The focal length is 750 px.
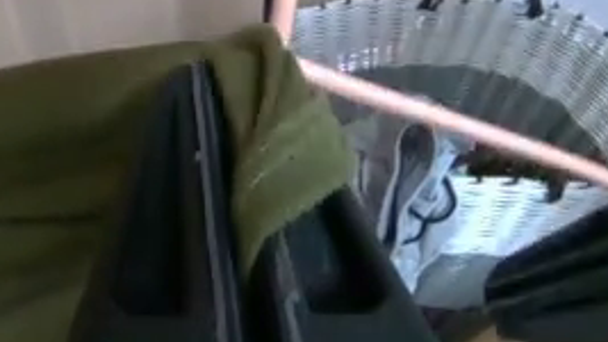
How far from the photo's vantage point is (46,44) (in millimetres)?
853

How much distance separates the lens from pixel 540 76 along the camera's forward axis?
112.0 cm

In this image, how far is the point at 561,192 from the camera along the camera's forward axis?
2.842 feet

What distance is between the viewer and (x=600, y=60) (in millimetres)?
1053

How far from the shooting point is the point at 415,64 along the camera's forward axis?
3.673ft

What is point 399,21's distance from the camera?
1045 millimetres

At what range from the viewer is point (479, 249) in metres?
0.925

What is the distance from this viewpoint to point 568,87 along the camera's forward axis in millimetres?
1106

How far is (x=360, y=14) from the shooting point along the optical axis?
102.6cm
